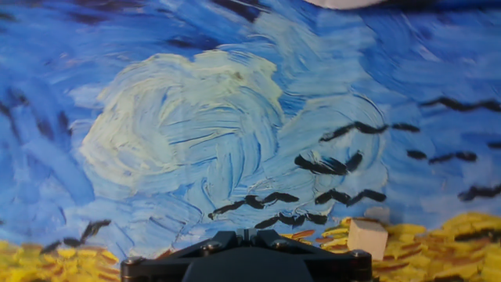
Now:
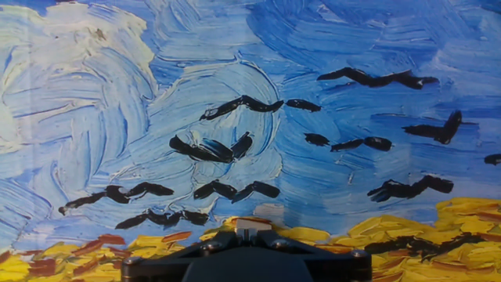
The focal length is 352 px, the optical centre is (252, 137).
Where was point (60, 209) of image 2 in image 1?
[209, 215]
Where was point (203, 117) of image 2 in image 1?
[321, 139]
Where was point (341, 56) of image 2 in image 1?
[437, 87]
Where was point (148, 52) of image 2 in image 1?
[277, 89]
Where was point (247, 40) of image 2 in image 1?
[359, 76]
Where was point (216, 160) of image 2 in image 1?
[332, 173]
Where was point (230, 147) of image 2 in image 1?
[344, 163]
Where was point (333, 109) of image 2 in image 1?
[430, 130]
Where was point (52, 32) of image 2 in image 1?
[198, 75]
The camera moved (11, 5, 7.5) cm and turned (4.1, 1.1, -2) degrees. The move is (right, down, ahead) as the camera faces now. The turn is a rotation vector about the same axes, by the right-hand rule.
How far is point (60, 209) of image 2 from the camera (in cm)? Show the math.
Same point in image 1: (209, 215)
Lens distortion: small
Without the rotation = (209, 215) rotated by (-4.1, -1.1, 2) degrees = (198, 240)
Shift in x = 198 - 60 = 138 px
Pixels from centre = 198 - 252 = -54 px
Depth = (focal length * move right - pixels from centre * move ahead) / shift = (352 * 11 - (-54) * 7.5) / 138 = (3872 - (-405)) / 138 = 4277 / 138 = 31.0 cm
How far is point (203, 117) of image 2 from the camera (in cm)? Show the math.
Same point in image 1: (321, 139)
Lens distortion: small
Without the rotation = (321, 139) rotated by (-4.1, -1.1, 2) degrees = (314, 166)
Shift in x = 314 - 203 = 111 px
Pixels from centre = 314 - 252 = 62 px
Depth = (focal length * move right - pixels from centre * move ahead) / shift = (352 * 11 - 62 * 7.5) / 111 = (3872 - 465) / 111 = 3407 / 111 = 30.7 cm
